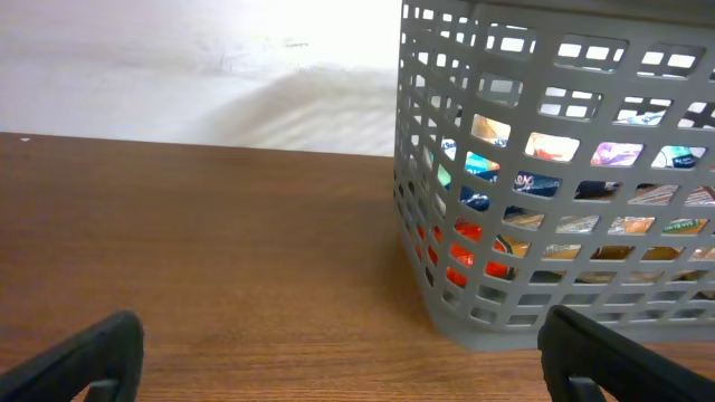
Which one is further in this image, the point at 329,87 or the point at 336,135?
the point at 336,135

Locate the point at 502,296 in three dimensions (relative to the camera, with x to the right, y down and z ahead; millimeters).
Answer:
(101, 66, 254)

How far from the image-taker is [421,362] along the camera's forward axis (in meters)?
0.284

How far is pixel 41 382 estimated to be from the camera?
2.42 inches

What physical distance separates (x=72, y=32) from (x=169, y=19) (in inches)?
5.41

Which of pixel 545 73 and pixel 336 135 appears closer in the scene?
pixel 545 73

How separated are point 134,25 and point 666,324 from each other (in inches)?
27.24

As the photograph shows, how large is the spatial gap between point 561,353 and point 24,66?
28.46 inches

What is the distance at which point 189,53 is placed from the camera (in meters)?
0.526

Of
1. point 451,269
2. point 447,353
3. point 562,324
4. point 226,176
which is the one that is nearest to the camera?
point 562,324

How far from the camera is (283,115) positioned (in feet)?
1.918

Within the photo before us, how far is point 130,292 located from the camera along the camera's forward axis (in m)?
0.316

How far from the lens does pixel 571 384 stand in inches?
3.24

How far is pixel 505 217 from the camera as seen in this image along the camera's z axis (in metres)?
0.226

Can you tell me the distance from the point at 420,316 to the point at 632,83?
0.780ft

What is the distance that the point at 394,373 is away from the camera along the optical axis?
0.273 meters

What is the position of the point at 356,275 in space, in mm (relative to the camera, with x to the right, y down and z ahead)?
(-1, 74, 364)

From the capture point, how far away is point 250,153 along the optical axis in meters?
0.590

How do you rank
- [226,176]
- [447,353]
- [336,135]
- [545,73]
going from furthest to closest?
[336,135] > [226,176] > [447,353] > [545,73]

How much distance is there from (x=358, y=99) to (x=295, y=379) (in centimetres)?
43.4

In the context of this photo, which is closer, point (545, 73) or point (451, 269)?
point (545, 73)

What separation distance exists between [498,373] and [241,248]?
26.7 centimetres

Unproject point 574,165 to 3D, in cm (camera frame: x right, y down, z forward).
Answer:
(11.0, -1.8, 18.2)
